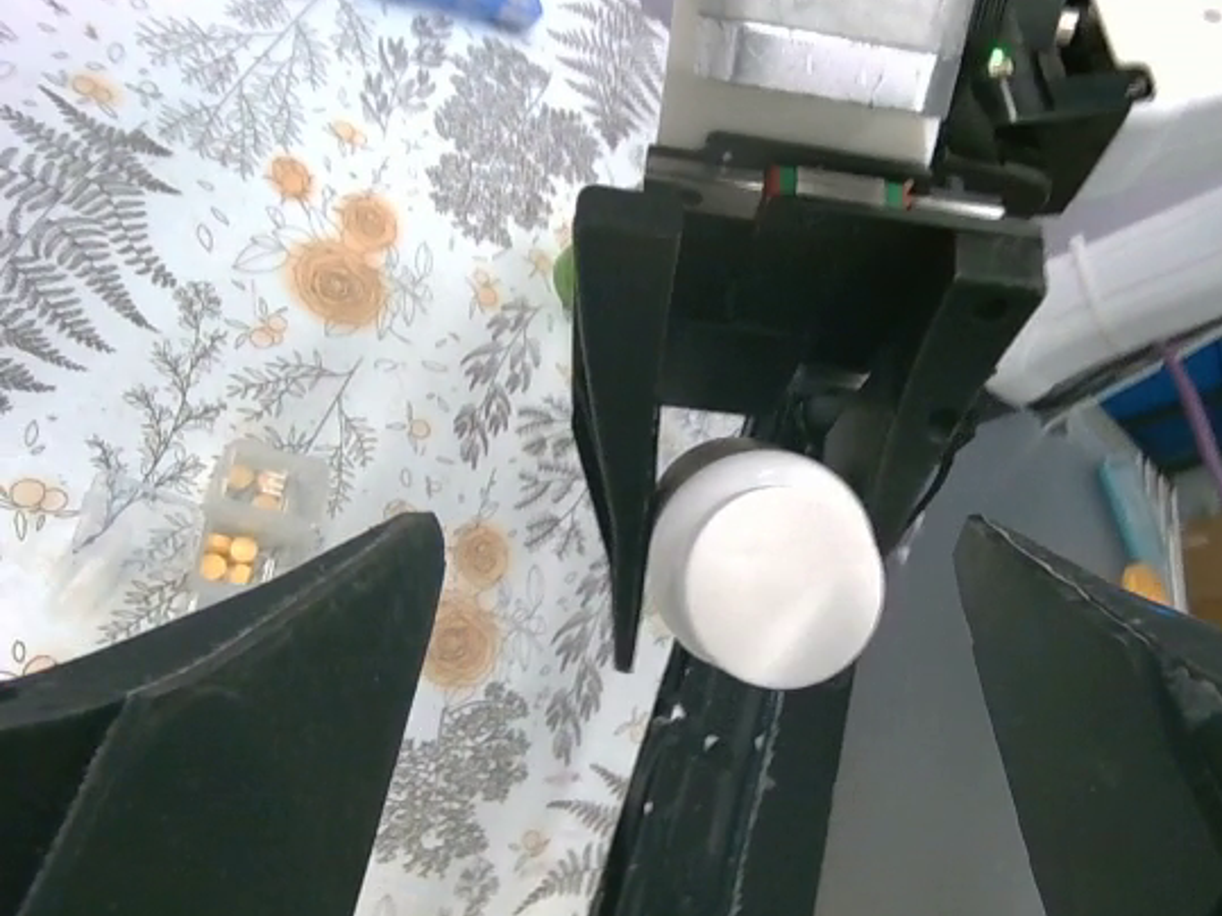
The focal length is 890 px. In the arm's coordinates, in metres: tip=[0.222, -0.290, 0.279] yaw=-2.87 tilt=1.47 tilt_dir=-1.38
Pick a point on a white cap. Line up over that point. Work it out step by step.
White cap: at (762, 577)
Going straight down, the gripper lands at: (243, 765)
Gap right in the picture ≈ 0.023 m
Gap up in the picture ≈ 0.002 m
Picture right, in the arm's axes = (cos(yaw), sin(yaw)) = (cos(-2.87), sin(-2.87)) = (-0.963, -0.268)
Picture up, in the arm's axes = (-sin(yaw), cos(yaw)) = (0.268, -0.963)
Move = gap right × picture right + gap up × picture up = 0.023 × (-0.963, -0.268) + 0.002 × (0.268, -0.963) = (-0.022, -0.008) m
Target = tip + move = (0.222, -0.290) + (-0.022, -0.008) = (0.200, -0.298) m
Length of the move = √((-0.022)² + (-0.008)²) = 0.023 m
Lined up already (within 0.02 m)? 0.023 ≥ 0.02, so no
